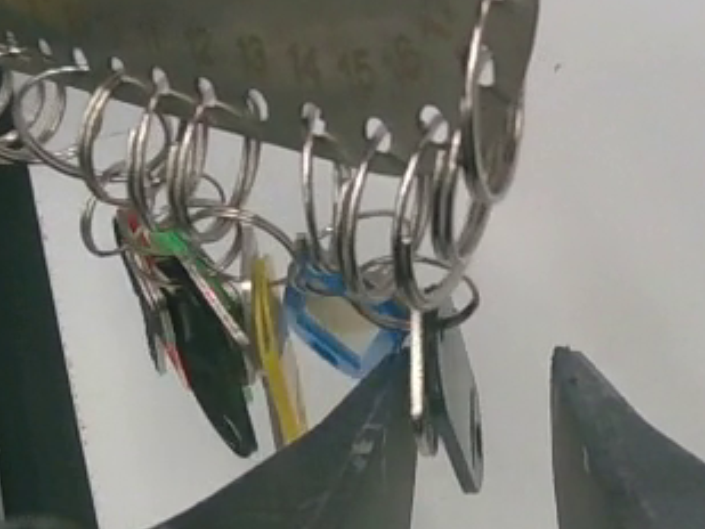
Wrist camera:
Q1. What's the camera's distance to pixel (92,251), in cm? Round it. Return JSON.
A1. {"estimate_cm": 40}

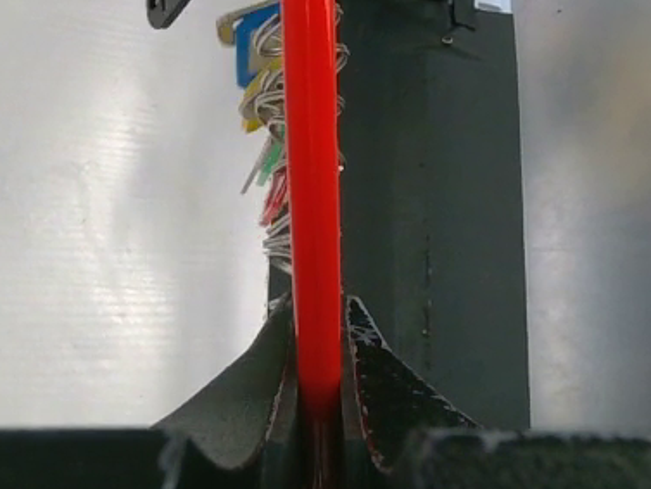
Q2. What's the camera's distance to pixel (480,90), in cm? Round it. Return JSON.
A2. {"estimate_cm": 45}

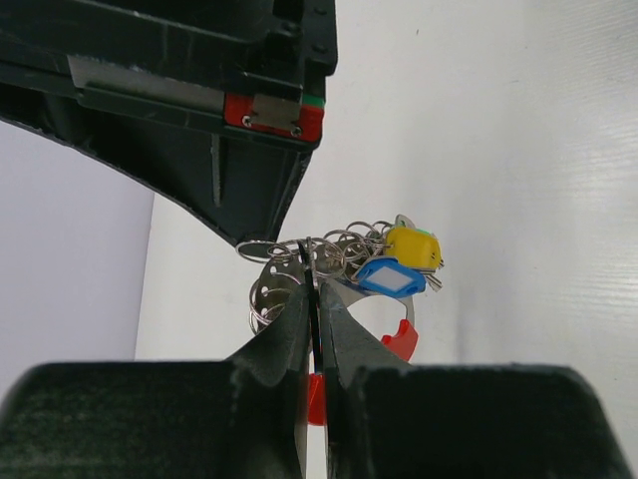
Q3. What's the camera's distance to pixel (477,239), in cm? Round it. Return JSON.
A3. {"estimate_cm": 32}

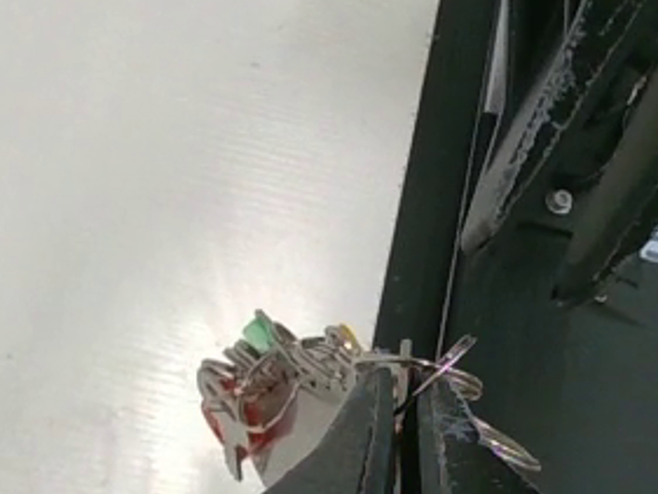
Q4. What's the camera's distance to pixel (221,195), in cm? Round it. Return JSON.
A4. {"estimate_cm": 46}

